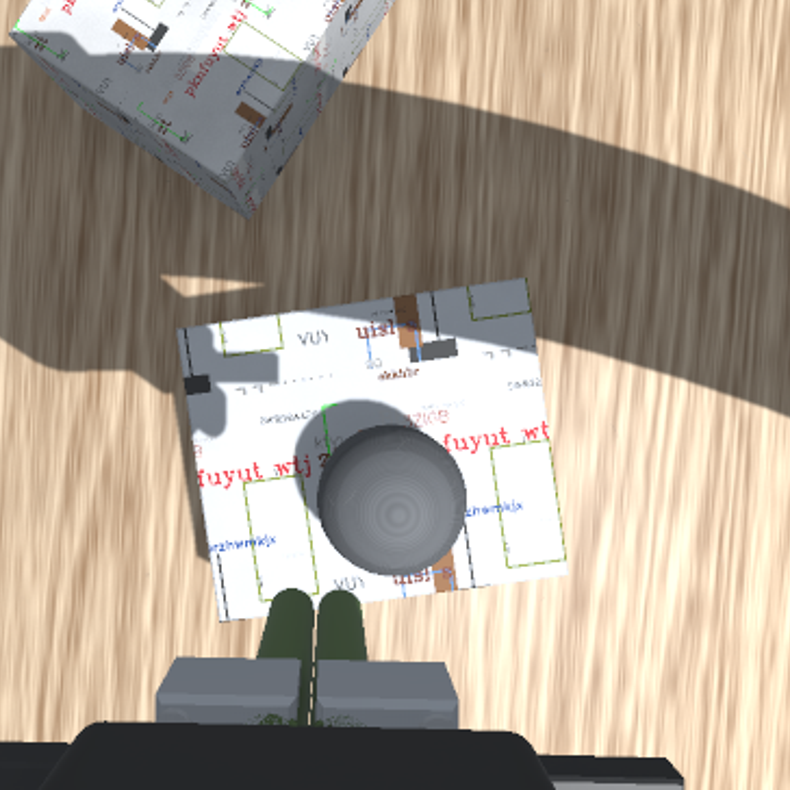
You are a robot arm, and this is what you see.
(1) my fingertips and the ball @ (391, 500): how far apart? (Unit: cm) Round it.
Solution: 9 cm
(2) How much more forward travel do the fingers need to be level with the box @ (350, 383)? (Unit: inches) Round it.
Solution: 6 in
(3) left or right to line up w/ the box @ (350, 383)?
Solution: right
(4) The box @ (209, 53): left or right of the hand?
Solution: left
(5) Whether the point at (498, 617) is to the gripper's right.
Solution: yes
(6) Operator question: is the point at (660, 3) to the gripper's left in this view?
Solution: no
